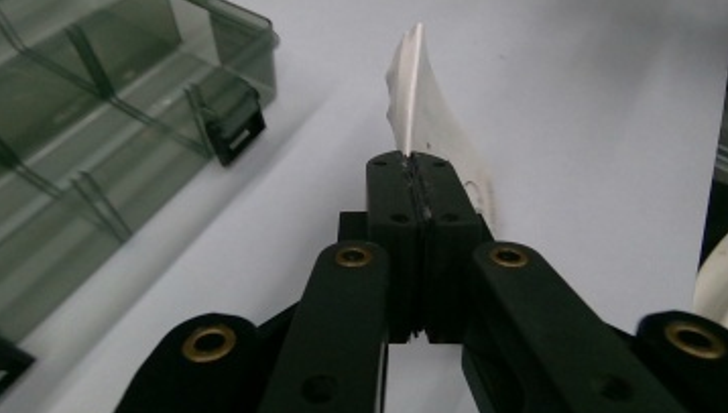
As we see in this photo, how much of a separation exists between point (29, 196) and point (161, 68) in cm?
8.5

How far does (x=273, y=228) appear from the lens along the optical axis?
7.09 inches

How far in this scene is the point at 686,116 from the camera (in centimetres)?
23.6

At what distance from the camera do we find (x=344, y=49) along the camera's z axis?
24.3 cm

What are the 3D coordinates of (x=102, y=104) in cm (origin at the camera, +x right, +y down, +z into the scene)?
(-12.1, -4.7, 20.6)

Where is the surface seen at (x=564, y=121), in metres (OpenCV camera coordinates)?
(0.105, -0.045, 0.226)

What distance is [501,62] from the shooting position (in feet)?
0.812

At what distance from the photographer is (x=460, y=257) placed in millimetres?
81

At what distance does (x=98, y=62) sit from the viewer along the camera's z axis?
0.193m

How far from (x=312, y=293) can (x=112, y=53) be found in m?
0.188

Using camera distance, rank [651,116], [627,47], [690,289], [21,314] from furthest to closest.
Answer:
[627,47] > [651,116] > [690,289] > [21,314]

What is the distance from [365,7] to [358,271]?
0.235m

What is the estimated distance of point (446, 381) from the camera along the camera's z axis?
15.3 cm

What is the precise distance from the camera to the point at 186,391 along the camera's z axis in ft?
0.175

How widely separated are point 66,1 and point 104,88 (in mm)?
73

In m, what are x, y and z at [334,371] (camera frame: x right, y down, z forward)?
(-0.003, 0.019, 0.053)

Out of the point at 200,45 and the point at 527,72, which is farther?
the point at 527,72

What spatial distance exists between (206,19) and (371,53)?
0.284 feet

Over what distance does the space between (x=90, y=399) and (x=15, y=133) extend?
110mm

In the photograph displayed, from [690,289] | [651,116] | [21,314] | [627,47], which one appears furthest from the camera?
[627,47]

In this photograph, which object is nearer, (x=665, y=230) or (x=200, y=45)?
(x=665, y=230)

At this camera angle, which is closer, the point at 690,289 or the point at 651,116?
the point at 690,289

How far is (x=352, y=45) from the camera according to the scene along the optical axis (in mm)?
245
